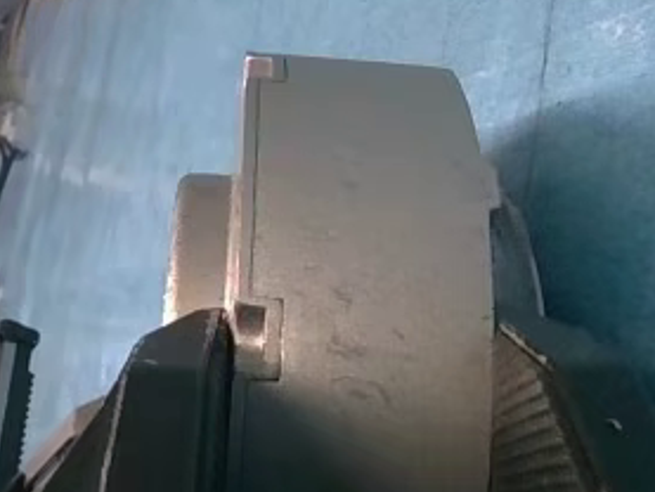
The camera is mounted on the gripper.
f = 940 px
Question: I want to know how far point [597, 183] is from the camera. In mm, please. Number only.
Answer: 135

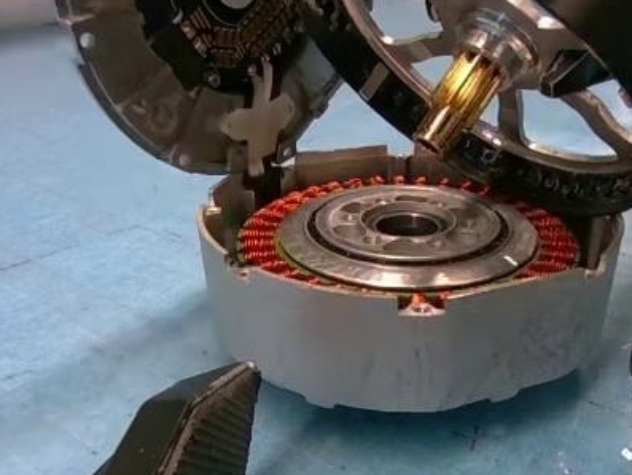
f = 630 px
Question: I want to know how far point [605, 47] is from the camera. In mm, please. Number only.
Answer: 89

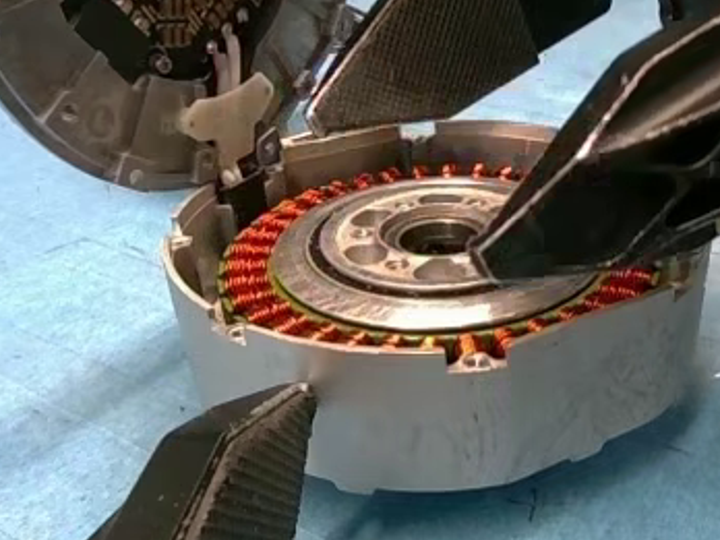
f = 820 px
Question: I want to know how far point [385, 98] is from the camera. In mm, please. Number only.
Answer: 143

